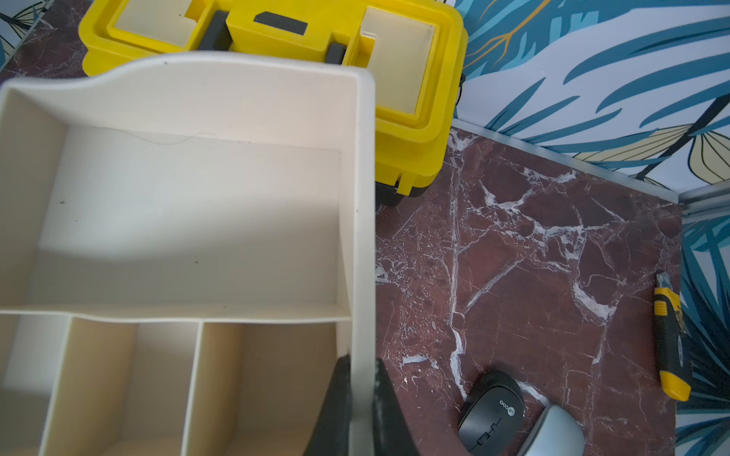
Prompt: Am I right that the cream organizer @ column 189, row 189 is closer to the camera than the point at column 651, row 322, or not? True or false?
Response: True

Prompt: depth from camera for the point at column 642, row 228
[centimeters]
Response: 40.8 centimeters

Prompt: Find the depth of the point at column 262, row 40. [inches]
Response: 9.5 inches

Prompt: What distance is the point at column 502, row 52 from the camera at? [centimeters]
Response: 33.3 centimeters

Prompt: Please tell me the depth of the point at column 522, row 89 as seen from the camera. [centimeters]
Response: 37.0 centimeters

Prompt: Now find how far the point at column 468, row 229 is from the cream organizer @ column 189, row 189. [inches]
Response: 14.4 inches

